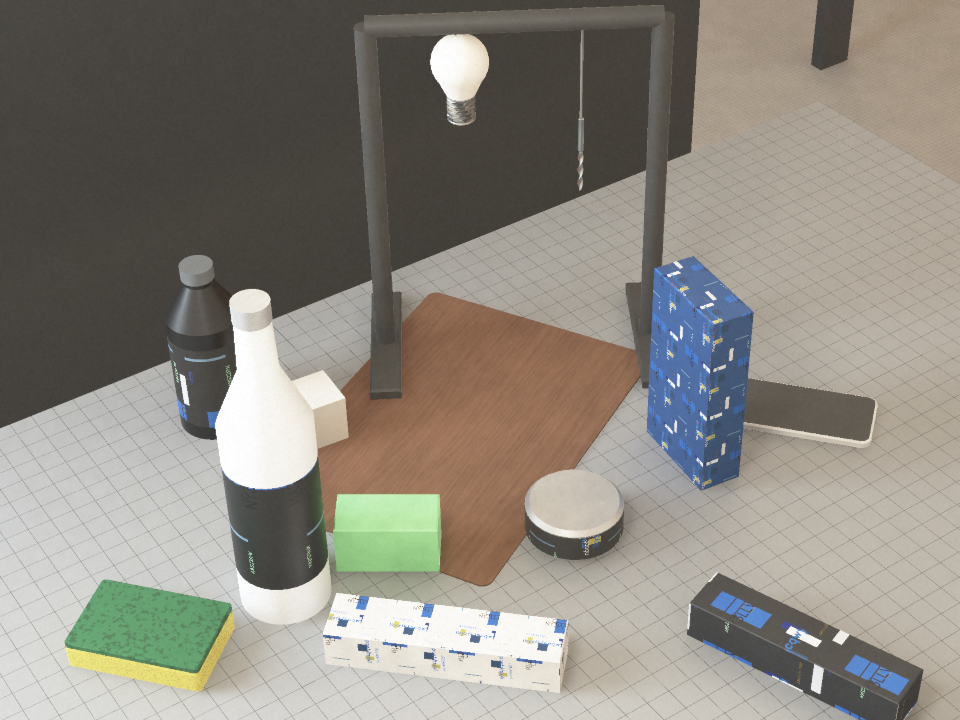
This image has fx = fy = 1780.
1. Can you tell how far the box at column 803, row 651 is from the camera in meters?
1.38 m
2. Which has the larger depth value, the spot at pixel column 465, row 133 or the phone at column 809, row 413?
The spot at pixel column 465, row 133
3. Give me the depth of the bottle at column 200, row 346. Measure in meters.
1.58 m
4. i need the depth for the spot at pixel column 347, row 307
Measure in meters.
1.81 m
